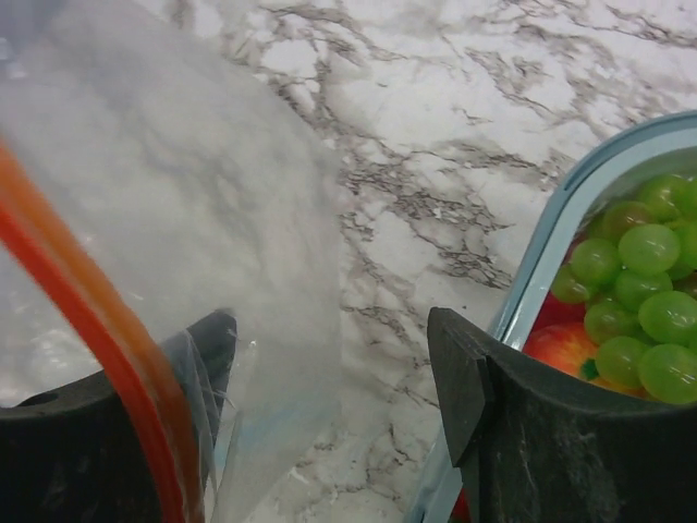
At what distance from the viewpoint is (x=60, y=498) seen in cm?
6.2

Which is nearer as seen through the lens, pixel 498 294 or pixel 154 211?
pixel 498 294

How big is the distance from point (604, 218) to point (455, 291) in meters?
0.159

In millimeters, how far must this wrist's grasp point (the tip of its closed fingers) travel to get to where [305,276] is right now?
196

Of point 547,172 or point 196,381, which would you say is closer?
point 196,381

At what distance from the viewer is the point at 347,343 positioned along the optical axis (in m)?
0.326

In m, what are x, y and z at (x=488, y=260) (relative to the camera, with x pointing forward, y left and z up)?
(0.324, -0.104, 0.002)

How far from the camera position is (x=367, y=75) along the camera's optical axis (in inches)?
14.85

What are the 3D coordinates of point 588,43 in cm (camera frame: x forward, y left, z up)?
(35.4, -19.9, 18.4)

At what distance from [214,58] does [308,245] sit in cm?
21.4

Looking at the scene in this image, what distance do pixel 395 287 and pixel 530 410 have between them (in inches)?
10.22

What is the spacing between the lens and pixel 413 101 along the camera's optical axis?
0.364 metres

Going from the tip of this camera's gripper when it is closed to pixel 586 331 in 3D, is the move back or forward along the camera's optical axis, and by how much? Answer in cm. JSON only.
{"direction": "forward", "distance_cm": 2.6}

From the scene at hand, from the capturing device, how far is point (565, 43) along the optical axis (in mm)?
357

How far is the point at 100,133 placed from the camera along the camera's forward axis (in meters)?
0.405

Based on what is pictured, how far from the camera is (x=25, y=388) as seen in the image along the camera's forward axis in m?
0.353

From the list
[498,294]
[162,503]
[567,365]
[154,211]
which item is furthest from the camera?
[154,211]

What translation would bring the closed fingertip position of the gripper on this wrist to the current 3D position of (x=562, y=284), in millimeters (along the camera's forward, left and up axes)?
(36, -99, 9)

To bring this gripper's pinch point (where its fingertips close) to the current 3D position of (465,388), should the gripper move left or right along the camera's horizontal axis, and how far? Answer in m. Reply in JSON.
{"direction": "right", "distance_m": 0.036}

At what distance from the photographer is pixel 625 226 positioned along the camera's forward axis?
16.1cm

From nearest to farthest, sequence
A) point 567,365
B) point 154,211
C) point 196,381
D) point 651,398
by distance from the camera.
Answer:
point 196,381, point 651,398, point 567,365, point 154,211

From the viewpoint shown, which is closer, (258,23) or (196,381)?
(196,381)

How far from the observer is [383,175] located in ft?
1.158

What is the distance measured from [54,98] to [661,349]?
0.522m

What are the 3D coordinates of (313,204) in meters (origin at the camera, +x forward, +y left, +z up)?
(0.356, 0.031, 0.049)

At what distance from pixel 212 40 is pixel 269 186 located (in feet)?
0.558

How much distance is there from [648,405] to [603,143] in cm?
12.7
